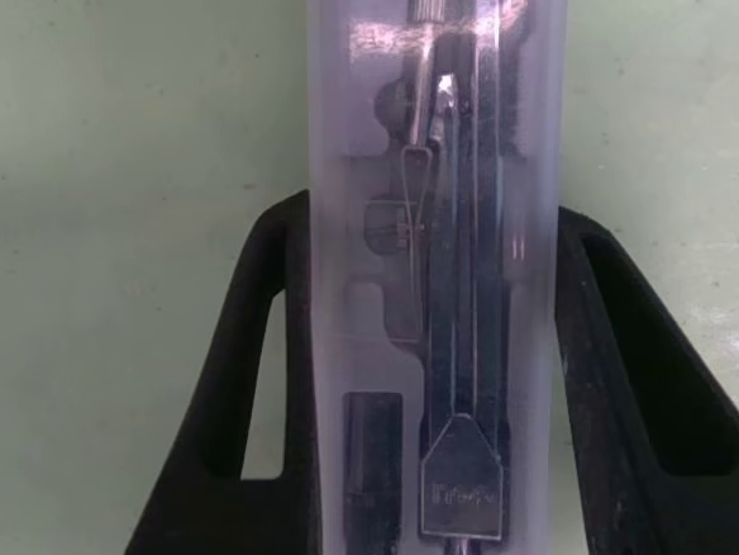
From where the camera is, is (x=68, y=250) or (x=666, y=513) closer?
(x=666, y=513)

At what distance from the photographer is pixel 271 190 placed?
130 mm

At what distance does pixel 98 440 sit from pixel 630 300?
9.3 centimetres

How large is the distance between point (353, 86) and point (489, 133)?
2.5cm

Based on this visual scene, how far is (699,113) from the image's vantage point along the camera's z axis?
12.0 cm

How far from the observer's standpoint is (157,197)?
13.3 cm

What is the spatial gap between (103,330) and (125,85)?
4.1 centimetres

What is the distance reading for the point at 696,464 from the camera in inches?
3.95

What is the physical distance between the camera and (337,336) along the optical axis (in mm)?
146

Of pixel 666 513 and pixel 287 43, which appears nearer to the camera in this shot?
pixel 666 513

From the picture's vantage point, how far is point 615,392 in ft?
0.35

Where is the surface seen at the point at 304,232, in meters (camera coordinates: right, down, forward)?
(-0.011, -0.008, 0.140)

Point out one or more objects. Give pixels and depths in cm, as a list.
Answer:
- flat grey oblong case [435, 50]: 13.7 cm

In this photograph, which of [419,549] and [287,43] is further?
[419,549]

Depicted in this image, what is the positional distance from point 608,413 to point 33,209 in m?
0.10

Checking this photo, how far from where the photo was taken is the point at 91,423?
14.3cm

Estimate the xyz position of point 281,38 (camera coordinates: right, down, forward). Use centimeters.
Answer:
(-1.4, -3.7, 12.5)

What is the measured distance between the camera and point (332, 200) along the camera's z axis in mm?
143
